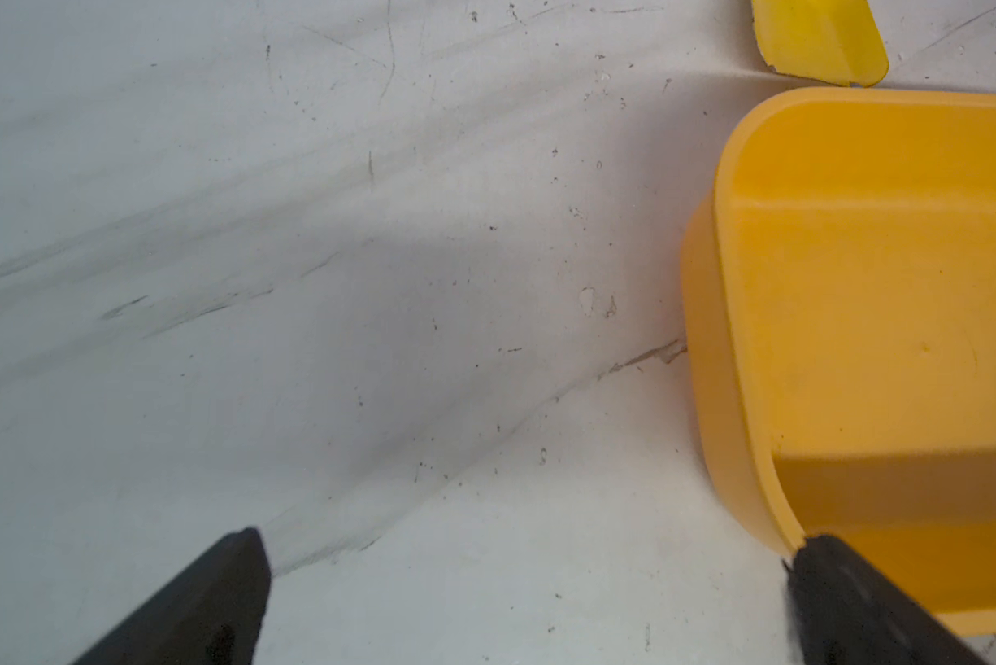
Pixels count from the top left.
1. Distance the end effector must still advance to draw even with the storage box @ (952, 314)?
15.2 centimeters forward.
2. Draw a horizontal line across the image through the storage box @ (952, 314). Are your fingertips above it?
No.
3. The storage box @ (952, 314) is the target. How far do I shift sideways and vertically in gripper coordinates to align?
You'd move 19.1 centimeters to the right and 4.9 centimeters down.
